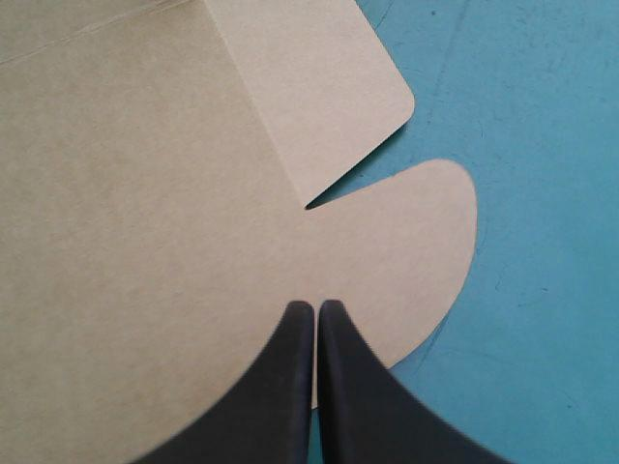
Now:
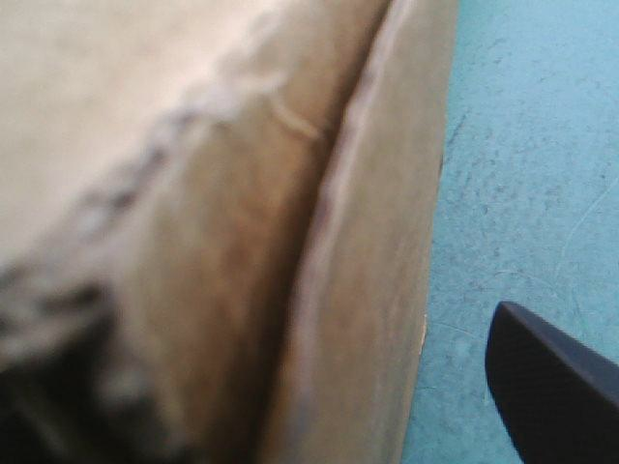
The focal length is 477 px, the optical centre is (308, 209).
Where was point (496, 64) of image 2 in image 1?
out of view
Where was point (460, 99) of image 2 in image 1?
out of view
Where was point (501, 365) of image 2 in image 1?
on the gripper
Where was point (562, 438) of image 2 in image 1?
on the gripper
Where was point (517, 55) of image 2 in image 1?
out of view
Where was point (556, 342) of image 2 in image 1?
on the gripper
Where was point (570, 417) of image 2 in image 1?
on the gripper
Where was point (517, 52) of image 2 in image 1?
out of view
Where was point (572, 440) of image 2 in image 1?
on the gripper
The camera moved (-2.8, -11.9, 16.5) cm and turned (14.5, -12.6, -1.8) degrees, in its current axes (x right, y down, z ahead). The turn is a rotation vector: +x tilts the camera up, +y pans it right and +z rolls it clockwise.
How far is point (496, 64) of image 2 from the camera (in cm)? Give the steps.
Same point in image 1: out of view, so can't triangulate
Depth by eye ≈ 31.2 cm
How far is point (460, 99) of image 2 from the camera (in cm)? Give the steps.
Same point in image 1: out of view, so can't triangulate
Depth by eye ≈ 29.9 cm
